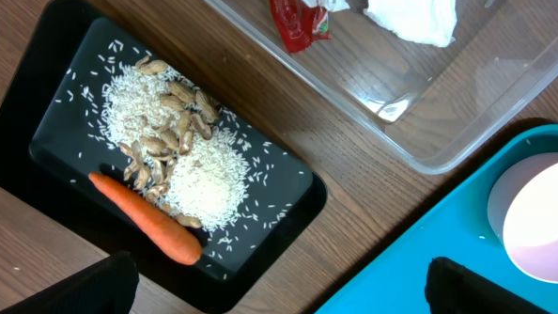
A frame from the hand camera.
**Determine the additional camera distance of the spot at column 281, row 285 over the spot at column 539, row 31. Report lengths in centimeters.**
8.8

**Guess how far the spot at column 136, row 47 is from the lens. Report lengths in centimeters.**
27.3

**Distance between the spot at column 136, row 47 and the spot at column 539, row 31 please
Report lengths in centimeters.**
34.8

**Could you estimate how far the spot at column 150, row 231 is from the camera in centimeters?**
30.1

